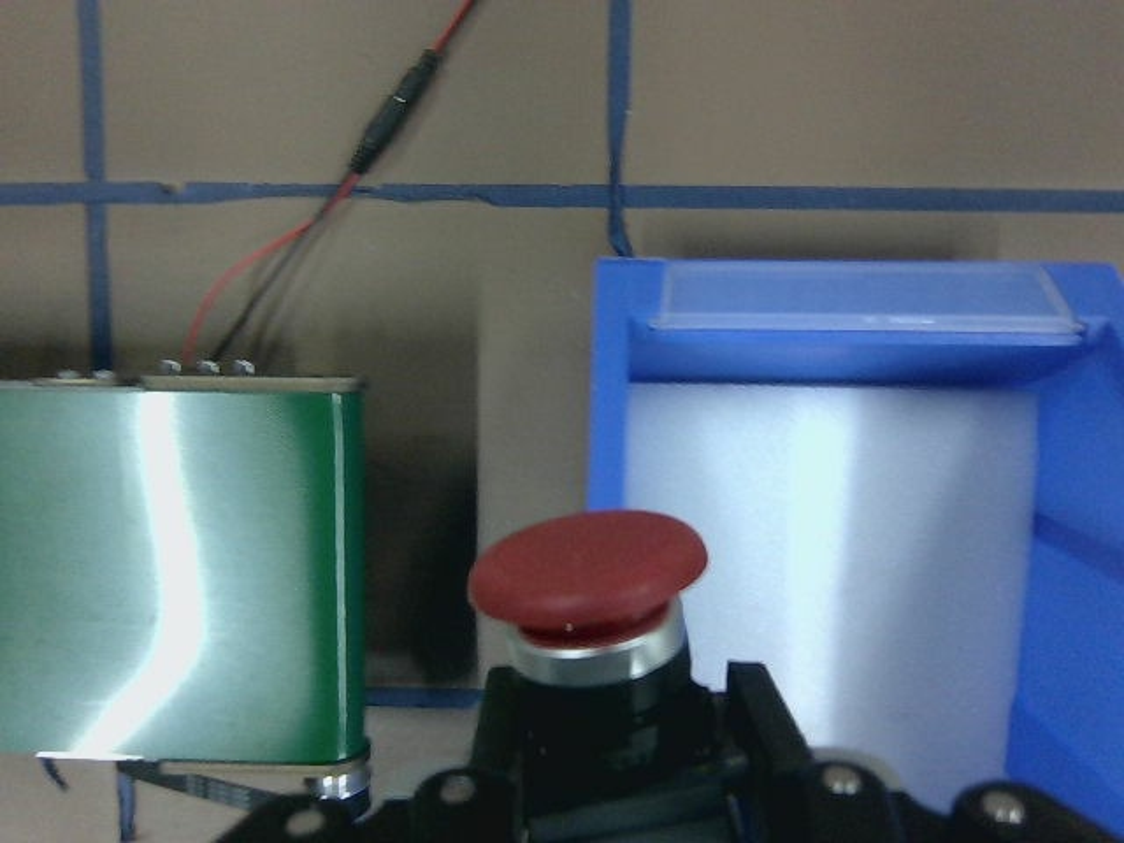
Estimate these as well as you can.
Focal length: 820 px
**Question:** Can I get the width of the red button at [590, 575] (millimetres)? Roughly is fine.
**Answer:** approx. 42 mm

